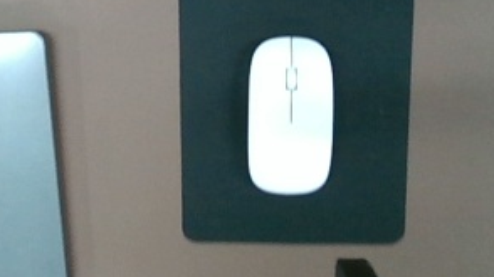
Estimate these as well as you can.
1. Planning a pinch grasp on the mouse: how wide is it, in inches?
2.3
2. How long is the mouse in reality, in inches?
4.5
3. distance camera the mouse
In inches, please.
17.5
